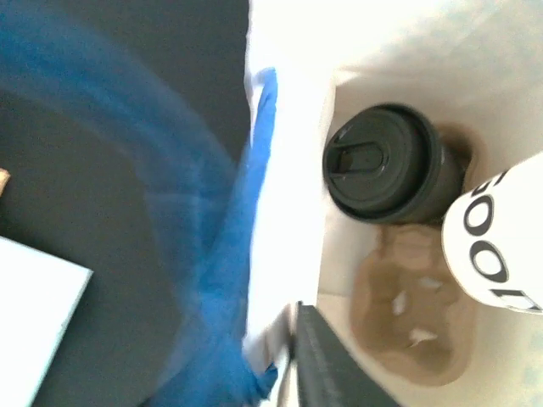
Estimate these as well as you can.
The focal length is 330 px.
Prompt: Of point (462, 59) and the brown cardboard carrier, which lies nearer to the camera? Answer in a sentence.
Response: Point (462, 59) and the brown cardboard carrier differ in depth, and the closer of them is point (462, 59).

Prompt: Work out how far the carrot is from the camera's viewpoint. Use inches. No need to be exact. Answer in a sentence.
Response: No carrot in view, so I can't say.

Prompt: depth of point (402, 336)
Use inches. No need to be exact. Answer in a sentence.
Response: Point (402, 336) lies at roughly 12 inches from the camera.

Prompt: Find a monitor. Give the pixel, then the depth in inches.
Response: I can't answer that: there isn't a monitor in the photo.

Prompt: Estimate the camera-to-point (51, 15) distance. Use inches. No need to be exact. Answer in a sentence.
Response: Point (51, 15) lies at roughly 14 inches from the camera.

